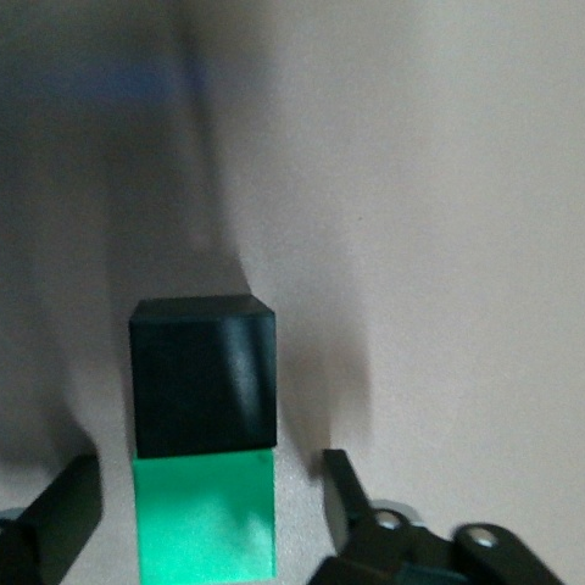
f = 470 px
Is the green cube less than 9 cm from where the fingers end?
[1] No [2] Yes
2
